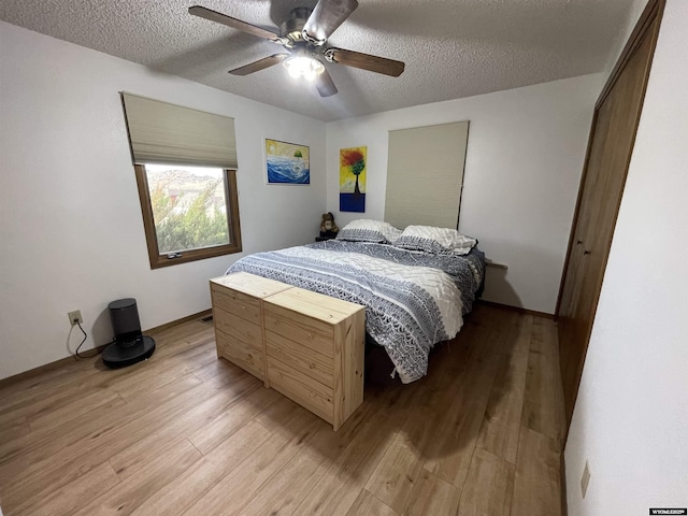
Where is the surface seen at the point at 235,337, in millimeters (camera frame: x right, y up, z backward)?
(-803, -587, -2008)

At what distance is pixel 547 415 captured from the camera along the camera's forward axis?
165cm

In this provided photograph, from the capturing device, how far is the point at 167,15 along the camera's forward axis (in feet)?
5.29

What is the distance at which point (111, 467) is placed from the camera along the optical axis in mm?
1336

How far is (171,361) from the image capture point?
7.09ft

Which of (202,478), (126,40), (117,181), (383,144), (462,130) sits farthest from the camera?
(383,144)

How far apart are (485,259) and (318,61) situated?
2565 millimetres

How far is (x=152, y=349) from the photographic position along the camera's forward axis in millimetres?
2246

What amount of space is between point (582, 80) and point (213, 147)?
3494mm

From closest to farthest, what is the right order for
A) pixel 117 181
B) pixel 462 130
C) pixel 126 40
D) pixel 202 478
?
pixel 202 478 < pixel 126 40 < pixel 117 181 < pixel 462 130

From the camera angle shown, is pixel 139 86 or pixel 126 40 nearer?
pixel 126 40

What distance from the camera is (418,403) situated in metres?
1.74

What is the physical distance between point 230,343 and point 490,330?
2.38 m

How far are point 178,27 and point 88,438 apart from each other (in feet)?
8.24

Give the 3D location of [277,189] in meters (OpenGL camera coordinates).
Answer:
(-0.86, 0.89, -3.52)

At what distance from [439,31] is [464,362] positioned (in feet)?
7.76

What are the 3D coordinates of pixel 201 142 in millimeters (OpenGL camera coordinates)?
(-1410, 1144, -2674)

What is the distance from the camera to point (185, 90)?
2.53 meters

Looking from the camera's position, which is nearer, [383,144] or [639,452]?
[639,452]

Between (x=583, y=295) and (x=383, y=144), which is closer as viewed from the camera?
(x=583, y=295)

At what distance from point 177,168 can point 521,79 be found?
333cm

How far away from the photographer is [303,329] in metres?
1.54

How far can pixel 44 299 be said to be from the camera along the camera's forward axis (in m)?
1.99
